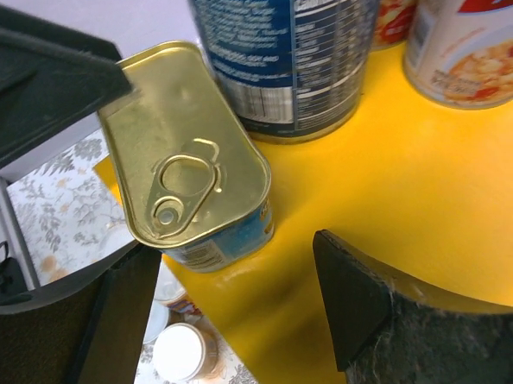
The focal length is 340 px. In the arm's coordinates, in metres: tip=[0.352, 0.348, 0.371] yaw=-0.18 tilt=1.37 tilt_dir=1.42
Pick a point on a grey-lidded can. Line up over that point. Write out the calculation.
Grey-lidded can: pixel (287, 47)
Spot straight below the gripper: (238, 236)
Error right in the image ≈ 0.028 m
Error up in the image ≈ 0.053 m
Image right, in the arm's axes = (cos(yaw), sin(yaw)) = (cos(-0.18), sin(-0.18)) = (0.984, -0.179)
Image up, in the arm's axes = (-sin(yaw), cos(yaw)) = (0.179, 0.984)
Move = error right · image right + error up · image up = 0.028 · (0.984, -0.179) + 0.053 · (0.179, 0.984) = (0.037, 0.047) m
Goal = tip + move = (0.352, 0.348) + (0.037, 0.047) = (0.389, 0.395) m
Length of the move = √(0.037² + 0.047²) = 0.060 m
Already lined up (within 0.02 m)? 0.060 ≥ 0.02, so no
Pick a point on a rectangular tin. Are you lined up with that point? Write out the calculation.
Rectangular tin: pixel (193, 175)
Spot straight below the gripper: (238, 236)
Error right in the image ≈ -0.010 m
Error up in the image ≈ 0.010 m
Image right, in the arm's axes = (cos(yaw), sin(yaw)) = (cos(-0.18), sin(-0.18)) = (0.984, -0.179)
Image up, in the arm's axes = (-sin(yaw), cos(yaw)) = (0.179, 0.984)
Move = error right · image right + error up · image up = -0.010 · (0.984, -0.179) + 0.010 · (0.179, 0.984) = (-0.008, 0.012) m
Goal = tip + move = (0.352, 0.348) + (-0.008, 0.012) = (0.344, 0.360) m
Length of the move = √((-0.008)² + 0.012²) = 0.014 m
Lined up (within 0.02 m)? 0.014 < 0.02, so yes
